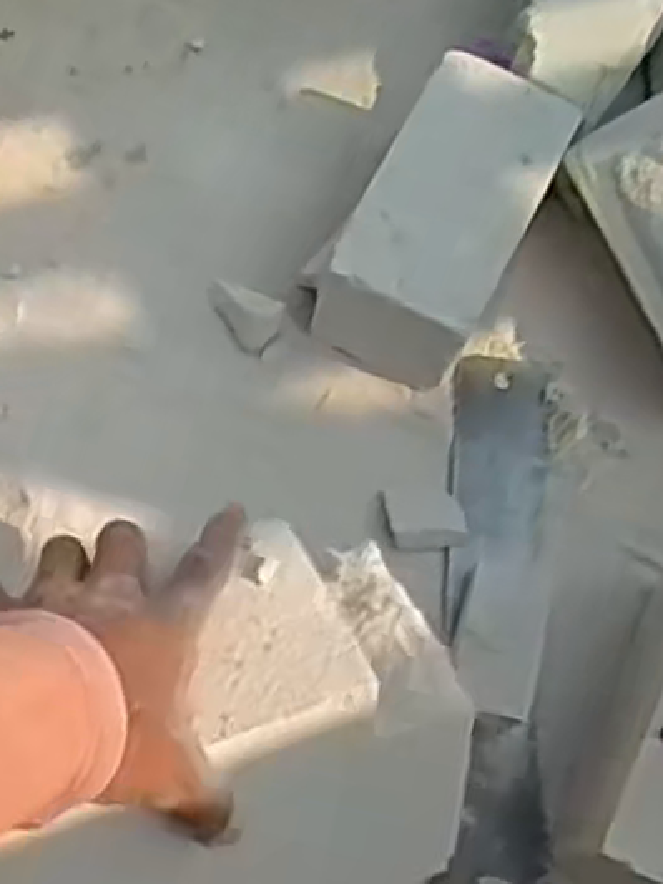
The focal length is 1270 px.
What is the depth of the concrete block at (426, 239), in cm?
86.3
